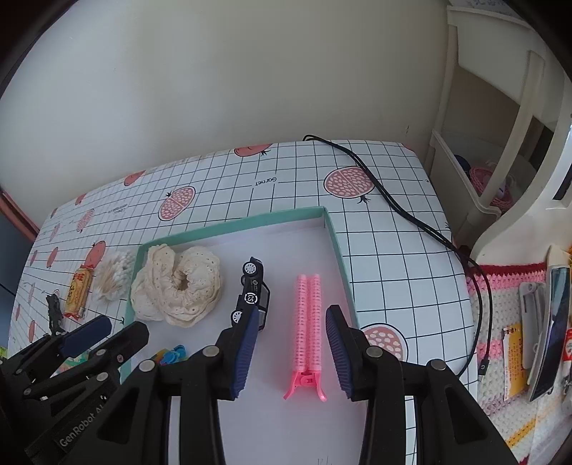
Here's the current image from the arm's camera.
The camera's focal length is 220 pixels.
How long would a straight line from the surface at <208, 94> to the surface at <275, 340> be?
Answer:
Close to 16.7 inches.
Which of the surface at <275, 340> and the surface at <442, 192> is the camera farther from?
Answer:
The surface at <442, 192> is the farther one.
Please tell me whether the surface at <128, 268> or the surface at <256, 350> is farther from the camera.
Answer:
Farther: the surface at <128, 268>
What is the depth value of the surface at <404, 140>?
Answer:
It's roughly 14.4 inches from the lens.
